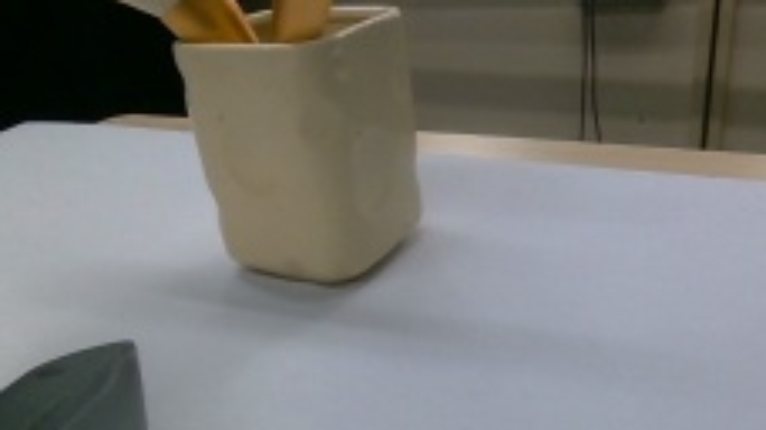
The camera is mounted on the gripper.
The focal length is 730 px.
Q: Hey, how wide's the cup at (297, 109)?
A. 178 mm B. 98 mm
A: B
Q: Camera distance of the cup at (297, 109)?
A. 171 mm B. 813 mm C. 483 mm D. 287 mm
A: D
